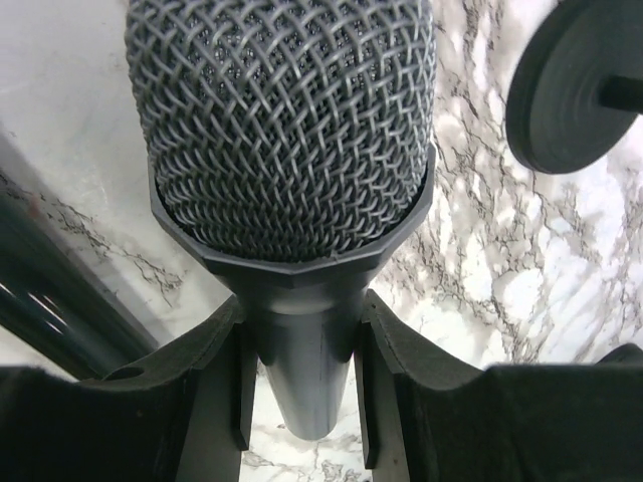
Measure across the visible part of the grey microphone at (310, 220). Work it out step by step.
Real size ≈ 5.5 cm
Endpoints: (157, 220), (422, 220)
Size in pixels = 422 - 157 = 265 px
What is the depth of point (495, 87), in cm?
21.8
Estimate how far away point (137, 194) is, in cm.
17.0
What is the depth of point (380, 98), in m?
0.065
